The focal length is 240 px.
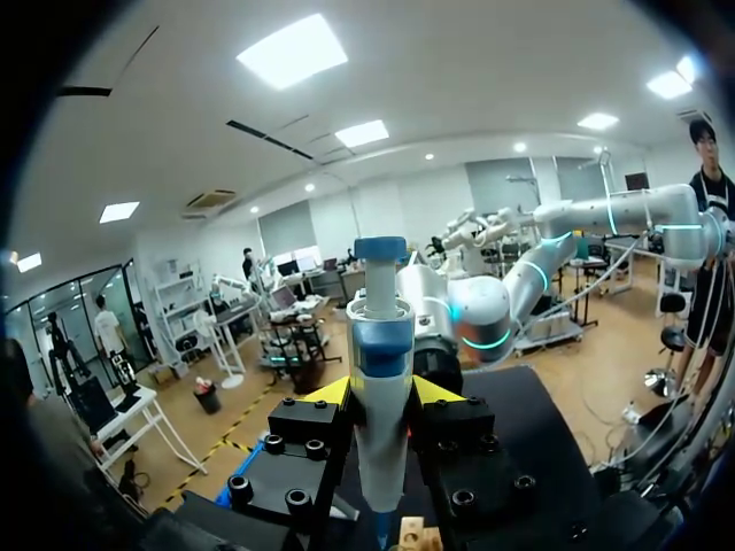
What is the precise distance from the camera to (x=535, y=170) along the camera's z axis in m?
4.341

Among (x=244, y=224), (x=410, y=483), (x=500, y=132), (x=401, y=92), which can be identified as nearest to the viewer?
(x=410, y=483)

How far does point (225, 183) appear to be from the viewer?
2.784 meters

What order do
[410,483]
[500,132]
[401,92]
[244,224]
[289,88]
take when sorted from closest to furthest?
[410,483]
[289,88]
[401,92]
[500,132]
[244,224]

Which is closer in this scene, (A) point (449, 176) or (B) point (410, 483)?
(B) point (410, 483)

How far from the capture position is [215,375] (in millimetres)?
2678

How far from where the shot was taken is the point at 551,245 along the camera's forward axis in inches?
20.14

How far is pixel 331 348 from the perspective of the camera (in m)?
3.038

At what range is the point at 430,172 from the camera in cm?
480.0

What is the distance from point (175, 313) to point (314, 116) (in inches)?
155.58

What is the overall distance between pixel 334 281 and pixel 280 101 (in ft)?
14.143

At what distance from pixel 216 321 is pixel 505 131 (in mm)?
4895

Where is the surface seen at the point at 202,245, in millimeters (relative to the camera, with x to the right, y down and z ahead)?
(-3690, -880, 4067)

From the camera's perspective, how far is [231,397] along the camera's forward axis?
6.997 feet

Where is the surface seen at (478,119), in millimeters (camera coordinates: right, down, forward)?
(1346, -2281, 2548)

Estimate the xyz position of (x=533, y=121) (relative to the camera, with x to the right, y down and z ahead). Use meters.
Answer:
(2.254, -2.436, 2.408)

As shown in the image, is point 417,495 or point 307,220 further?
point 307,220

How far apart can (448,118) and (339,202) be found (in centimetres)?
330.8

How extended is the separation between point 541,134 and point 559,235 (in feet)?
12.879

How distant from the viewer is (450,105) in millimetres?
2120

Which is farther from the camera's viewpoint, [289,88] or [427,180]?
[427,180]

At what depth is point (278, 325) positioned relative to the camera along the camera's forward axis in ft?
6.242

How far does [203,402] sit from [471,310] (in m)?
2.597
